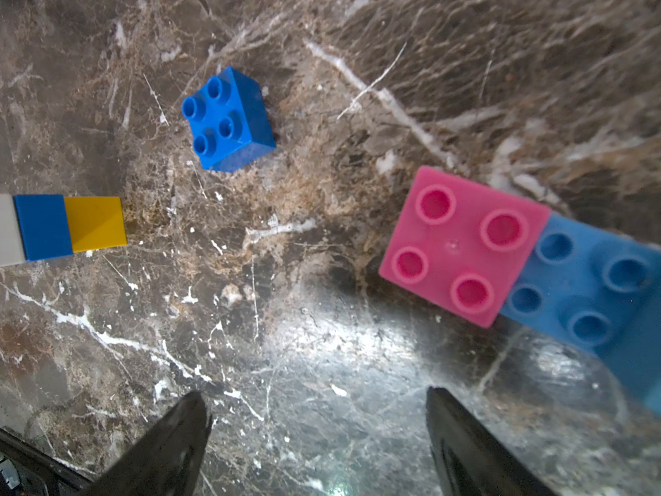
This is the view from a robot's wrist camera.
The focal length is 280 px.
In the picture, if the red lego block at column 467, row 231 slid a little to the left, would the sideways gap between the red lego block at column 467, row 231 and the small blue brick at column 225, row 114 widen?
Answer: no
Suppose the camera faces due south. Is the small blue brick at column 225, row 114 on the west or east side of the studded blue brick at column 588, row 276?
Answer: east
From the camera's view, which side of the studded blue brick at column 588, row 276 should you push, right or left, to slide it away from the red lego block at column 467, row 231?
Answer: left
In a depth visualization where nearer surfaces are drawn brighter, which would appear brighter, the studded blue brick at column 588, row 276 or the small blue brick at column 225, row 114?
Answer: the studded blue brick
